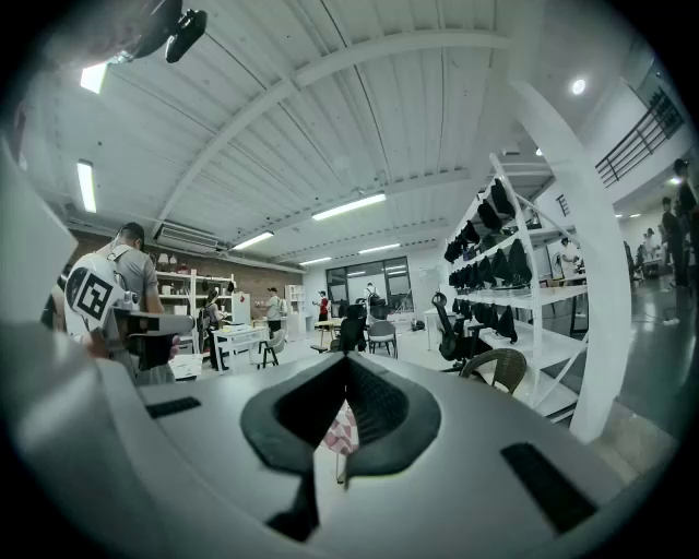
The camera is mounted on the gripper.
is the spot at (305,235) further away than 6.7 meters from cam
No
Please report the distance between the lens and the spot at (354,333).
1.91 meters
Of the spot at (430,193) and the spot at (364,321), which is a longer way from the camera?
The spot at (430,193)
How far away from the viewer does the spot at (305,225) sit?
3.58 meters
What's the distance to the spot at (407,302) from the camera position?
5.13 meters
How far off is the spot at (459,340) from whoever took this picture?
1.79 meters
